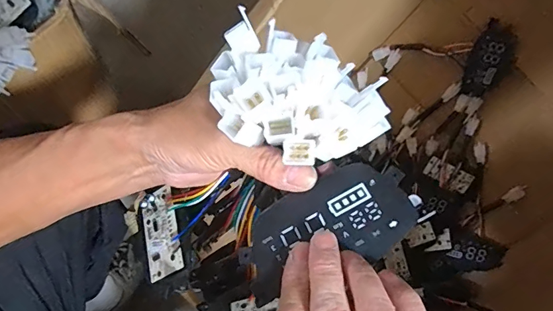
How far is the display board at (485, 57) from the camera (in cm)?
69.7
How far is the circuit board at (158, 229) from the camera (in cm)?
36.8
